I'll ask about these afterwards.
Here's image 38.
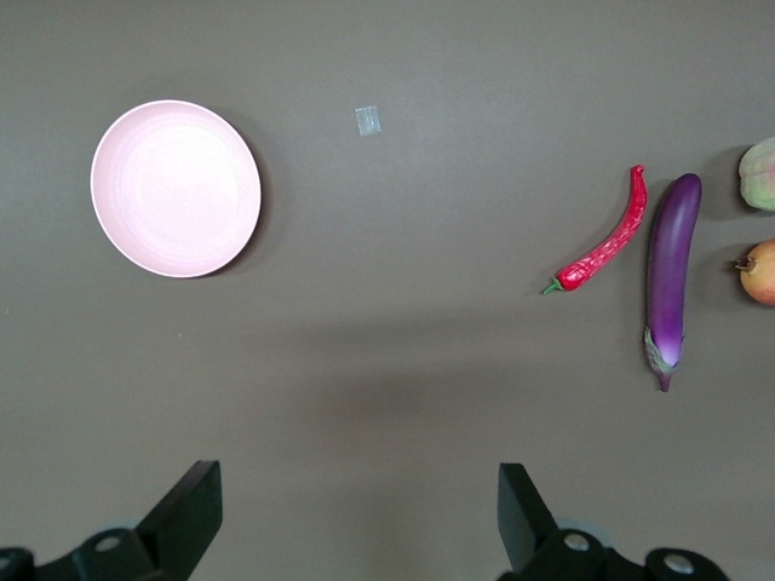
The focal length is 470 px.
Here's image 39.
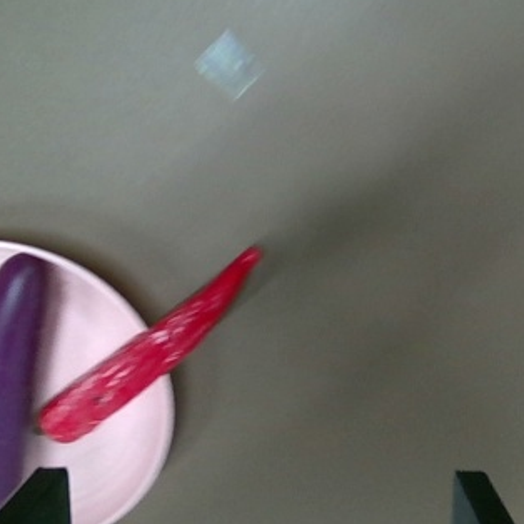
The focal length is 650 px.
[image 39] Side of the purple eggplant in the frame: left.
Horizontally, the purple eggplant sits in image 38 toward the right.
